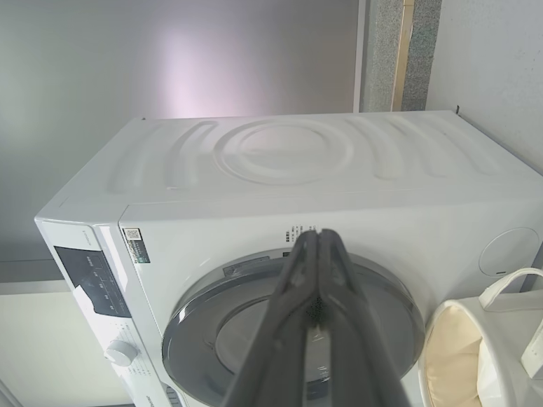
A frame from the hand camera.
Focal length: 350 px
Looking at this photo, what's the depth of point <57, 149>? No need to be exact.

1.40 m

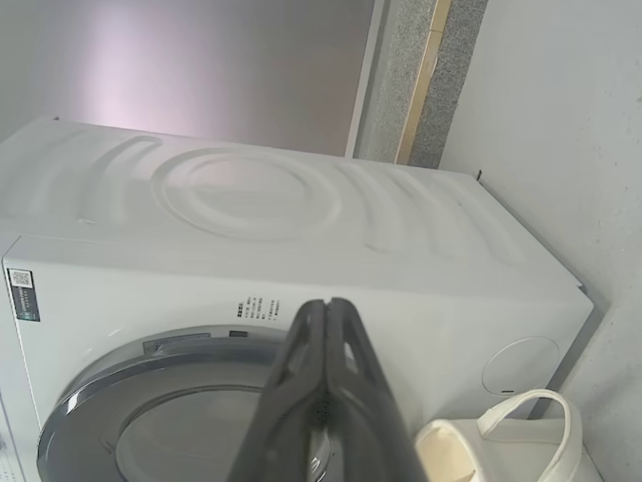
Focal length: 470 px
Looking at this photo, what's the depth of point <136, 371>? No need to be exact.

0.51 m

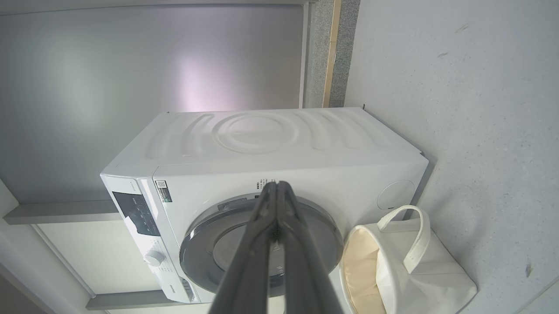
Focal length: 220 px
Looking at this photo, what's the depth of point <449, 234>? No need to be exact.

0.52 m

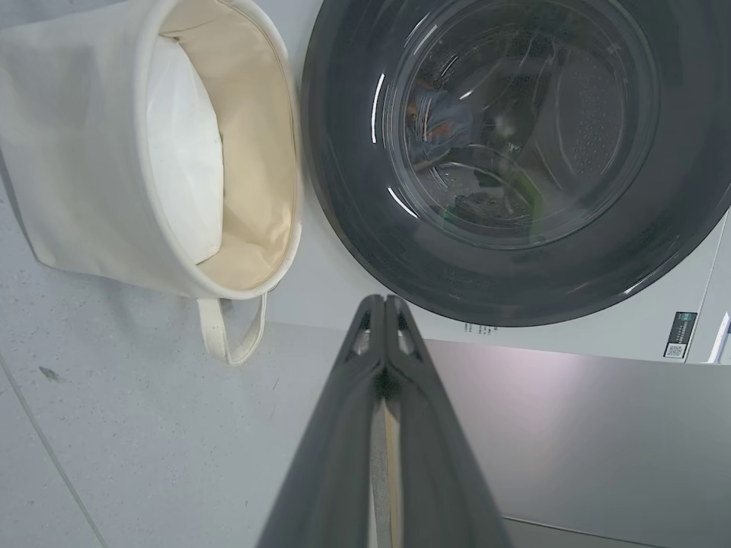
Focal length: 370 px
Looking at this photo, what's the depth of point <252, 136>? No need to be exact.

0.37 m

